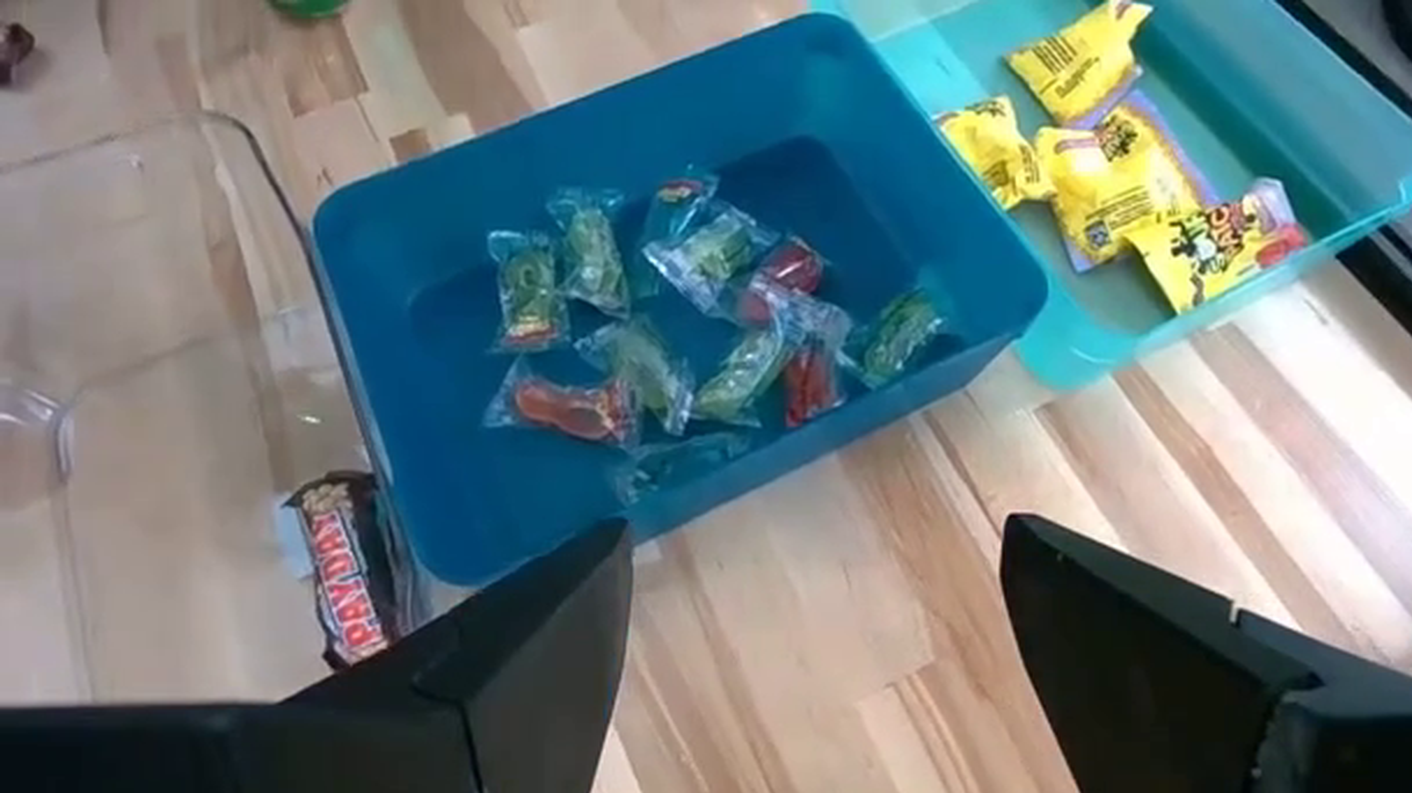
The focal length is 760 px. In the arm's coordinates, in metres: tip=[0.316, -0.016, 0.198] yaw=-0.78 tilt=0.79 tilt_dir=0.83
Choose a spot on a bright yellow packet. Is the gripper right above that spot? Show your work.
Bright yellow packet: pixel (1125, 193)
Going straight down, the gripper lands at: (803, 684)
Error right in the image ~ 0.161 m
Error up in the image ~ 0.223 m
Image right, in the arm's axes = (cos(yaw), sin(yaw)) = (cos(-0.78), sin(-0.78)) = (0.711, -0.703)
Image up, in the arm's axes = (-sin(yaw), cos(yaw)) = (0.703, 0.711)
Move = error right * image right + error up * image up = 0.161 * (0.711, -0.703) + 0.223 * (0.703, 0.711) = (0.271, 0.045) m
New position = tip + move = (0.316, -0.016) + (0.271, 0.045) = (0.587, 0.029) m
Distance to move = sqrt(0.271**2 + 0.045**2) = 0.275 m
Lined up (within 0.02 m)? 0.275 >= 0.02, so no
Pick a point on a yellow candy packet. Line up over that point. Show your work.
Yellow candy packet: pixel (981, 128)
Going straight down, the gripper lands at: (803, 684)
Error right in the image ~ 0.097 m
Error up in the image ~ 0.266 m
Image right, in the arm's axes = (cos(yaw), sin(yaw)) = (cos(-0.78), sin(-0.78)) = (0.711, -0.703)
Image up, in the arm's axes = (-sin(yaw), cos(yaw)) = (0.703, 0.711)
Move = error right * image right + error up * image up = 0.097 * (0.711, -0.703) + 0.266 * (0.703, 0.711) = (0.256, 0.121) m
New position = tip + move = (0.316, -0.016) + (0.256, 0.121) = (0.572, 0.105) m
Distance to move = sqrt(0.256**2 + 0.121**2) = 0.283 m
Lined up to begin with (within 0.02 m)? 0.283 >= 0.02, so no
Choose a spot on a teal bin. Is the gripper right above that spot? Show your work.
Teal bin: pixel (1276, 114)
Going straight down, the gripper lands at: (803, 684)
Error right in the image ~ 0.242 m
Error up in the image ~ 0.266 m
Image right, in the arm's axes = (cos(yaw), sin(yaw)) = (cos(-0.78), sin(-0.78)) = (0.711, -0.703)
Image up, in the arm's axes = (-sin(yaw), cos(yaw)) = (0.703, 0.711)
Move = error right * image right + error up * image up = 0.242 * (0.711, -0.703) + 0.266 * (0.703, 0.711) = (0.359, 0.019) m
New position = tip + move = (0.316, -0.016) + (0.359, 0.019) = (0.675, 0.003) m
Distance to move = sqrt(0.359**2 + 0.019**2) = 0.360 m
Lined up (within 0.02 m)? 0.360 >= 0.02, so no
